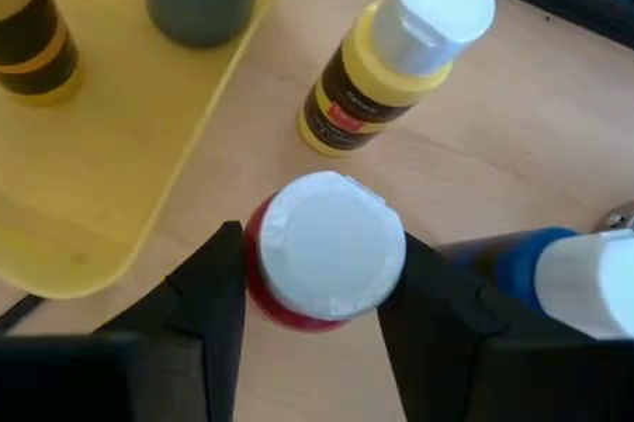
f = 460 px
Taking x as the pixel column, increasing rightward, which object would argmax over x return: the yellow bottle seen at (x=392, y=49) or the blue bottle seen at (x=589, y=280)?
the blue bottle
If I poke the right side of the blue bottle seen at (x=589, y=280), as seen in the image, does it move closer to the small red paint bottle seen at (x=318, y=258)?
yes
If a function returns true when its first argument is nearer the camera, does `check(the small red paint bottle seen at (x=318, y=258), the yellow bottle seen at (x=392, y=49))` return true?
yes
